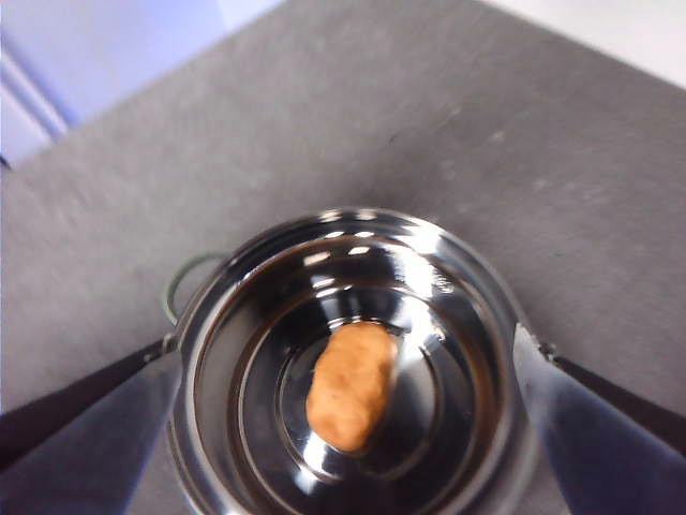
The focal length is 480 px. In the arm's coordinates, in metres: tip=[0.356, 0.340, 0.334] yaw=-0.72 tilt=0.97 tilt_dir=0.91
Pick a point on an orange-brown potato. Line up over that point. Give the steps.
Orange-brown potato: at (352, 385)
Going straight down, the gripper lands at: (377, 499)
Gap right in the picture ≈ -0.014 m
Gap up in the picture ≈ 0.060 m
Picture right, in the arm's axes = (cos(yaw), sin(yaw)) = (cos(-0.72), sin(-0.72)) = (0.752, -0.659)
Picture up, in the arm's axes = (-sin(yaw), cos(yaw)) = (0.659, 0.752)
Move = gap right × picture right + gap up × picture up = -0.014 × (0.752, -0.659) + 0.060 × (0.659, 0.752) = (0.029, 0.054) m
New position = tip + move = (0.356, 0.340) + (0.029, 0.054) = (0.385, 0.394) m
Distance to move = √(0.029² + 0.054²) = 0.061 m
Lined up before moving (within 0.02 m)? 0.061 ≥ 0.02, so no
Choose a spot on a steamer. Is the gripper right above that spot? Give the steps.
Steamer: at (354, 217)
Going straight down, the gripper lands at: (377, 499)
Gap right in the picture ≈ -0.009 m
Gap up in the picture ≈ 0.170 m
Picture right, in the arm's axes = (cos(yaw), sin(yaw)) = (cos(-0.72), sin(-0.72)) = (0.752, -0.659)
Picture up, in the arm's axes = (-sin(yaw), cos(yaw)) = (0.659, 0.752)
Move = gap right × picture right + gap up × picture up = -0.009 × (0.752, -0.659) + 0.170 × (0.659, 0.752) = (0.105, 0.134) m
New position = tip + move = (0.356, 0.340) + (0.105, 0.134) = (0.461, 0.474) m
Distance to move = √(0.105² + 0.134²) = 0.170 m
Lined up (within 0.02 m)? 0.170 ≥ 0.02, so no
